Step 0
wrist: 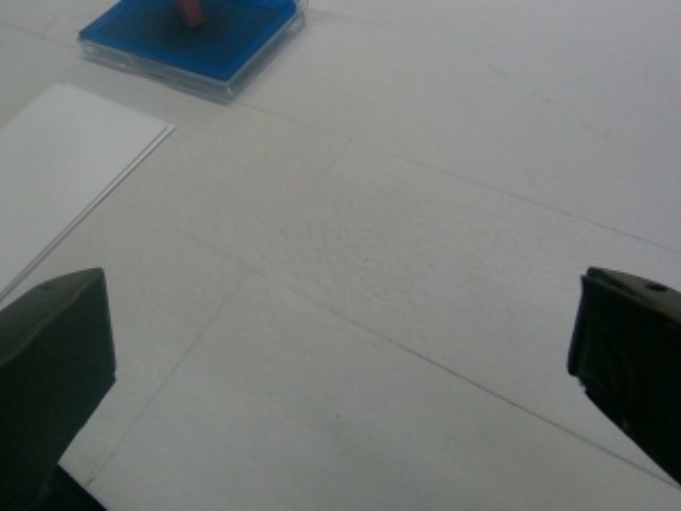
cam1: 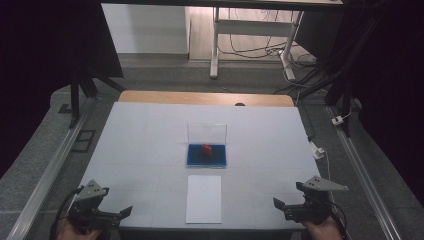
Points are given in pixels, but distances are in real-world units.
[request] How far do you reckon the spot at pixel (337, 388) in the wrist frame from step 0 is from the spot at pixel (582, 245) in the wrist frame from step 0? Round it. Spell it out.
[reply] five inches
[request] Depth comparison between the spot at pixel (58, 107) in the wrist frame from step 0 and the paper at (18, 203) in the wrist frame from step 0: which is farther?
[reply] the spot at pixel (58, 107) in the wrist frame from step 0
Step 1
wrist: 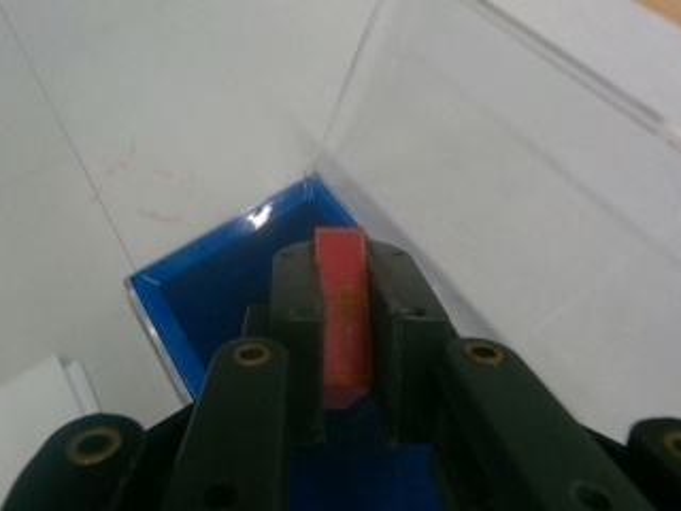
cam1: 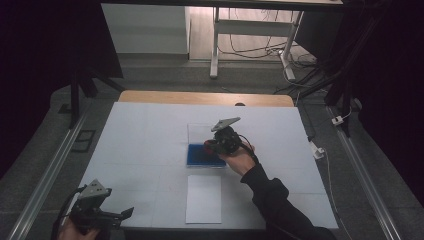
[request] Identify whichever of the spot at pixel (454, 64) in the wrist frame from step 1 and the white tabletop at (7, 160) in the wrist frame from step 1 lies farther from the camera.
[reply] the spot at pixel (454, 64) in the wrist frame from step 1
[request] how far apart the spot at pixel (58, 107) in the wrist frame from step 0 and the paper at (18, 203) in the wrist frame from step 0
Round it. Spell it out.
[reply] three inches
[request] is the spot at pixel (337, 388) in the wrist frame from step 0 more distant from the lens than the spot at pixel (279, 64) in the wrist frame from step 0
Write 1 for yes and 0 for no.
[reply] 0
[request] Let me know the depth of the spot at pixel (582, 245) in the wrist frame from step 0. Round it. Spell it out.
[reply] eight inches
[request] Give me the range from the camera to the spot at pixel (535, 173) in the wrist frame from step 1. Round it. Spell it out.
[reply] eight inches
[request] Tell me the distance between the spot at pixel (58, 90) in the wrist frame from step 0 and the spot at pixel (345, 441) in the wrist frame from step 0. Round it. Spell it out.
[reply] twelve inches
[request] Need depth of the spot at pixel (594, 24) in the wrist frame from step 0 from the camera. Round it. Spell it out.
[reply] twelve inches
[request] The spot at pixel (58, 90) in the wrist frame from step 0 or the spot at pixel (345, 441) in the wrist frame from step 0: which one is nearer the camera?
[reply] the spot at pixel (345, 441) in the wrist frame from step 0
